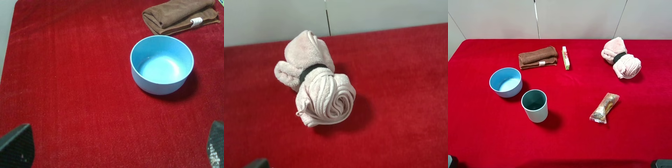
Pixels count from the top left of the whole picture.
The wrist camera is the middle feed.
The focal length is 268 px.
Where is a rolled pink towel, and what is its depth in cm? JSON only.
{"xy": [319, 86], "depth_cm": 42.9}
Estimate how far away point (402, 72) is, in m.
0.573
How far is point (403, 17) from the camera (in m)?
0.674
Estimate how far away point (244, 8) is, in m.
0.594
